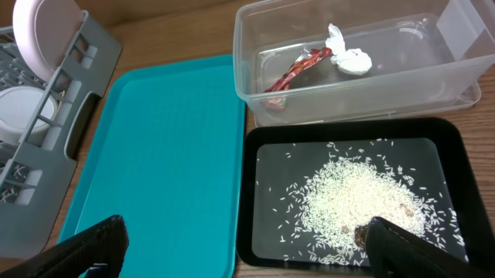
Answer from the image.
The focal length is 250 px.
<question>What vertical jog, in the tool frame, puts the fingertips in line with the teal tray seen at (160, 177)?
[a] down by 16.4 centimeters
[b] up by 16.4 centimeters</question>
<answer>a</answer>
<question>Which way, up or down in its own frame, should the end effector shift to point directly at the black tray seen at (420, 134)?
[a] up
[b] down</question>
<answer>b</answer>
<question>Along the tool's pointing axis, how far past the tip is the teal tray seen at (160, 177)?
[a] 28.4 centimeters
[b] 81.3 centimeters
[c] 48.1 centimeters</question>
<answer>a</answer>
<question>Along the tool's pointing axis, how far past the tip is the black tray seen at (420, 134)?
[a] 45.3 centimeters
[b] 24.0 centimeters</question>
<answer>b</answer>
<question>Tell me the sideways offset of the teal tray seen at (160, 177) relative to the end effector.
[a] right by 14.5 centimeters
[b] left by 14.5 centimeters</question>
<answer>b</answer>
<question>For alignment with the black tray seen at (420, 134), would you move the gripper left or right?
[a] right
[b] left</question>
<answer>a</answer>
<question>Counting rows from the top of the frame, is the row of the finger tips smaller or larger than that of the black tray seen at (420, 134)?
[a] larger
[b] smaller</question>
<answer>a</answer>
